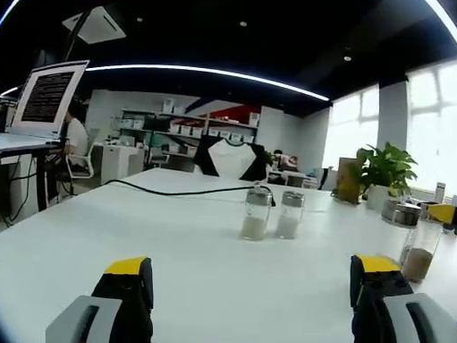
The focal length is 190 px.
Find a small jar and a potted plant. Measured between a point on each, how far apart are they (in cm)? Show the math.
Small jar: pixel (258, 202), depth ≈ 32.1 cm
Potted plant: pixel (386, 168), depth ≈ 78.6 cm
Offset across the image ≈ 68.0 cm
Depth offset = 78.6 − 32.1 = 46.5 cm
Distance = √(offset across the image² + depth offset²) = √(68.0² + 46.5²) = 82.4 cm
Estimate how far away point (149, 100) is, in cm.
448.2
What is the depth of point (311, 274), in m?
0.235
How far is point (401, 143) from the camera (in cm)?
204.3
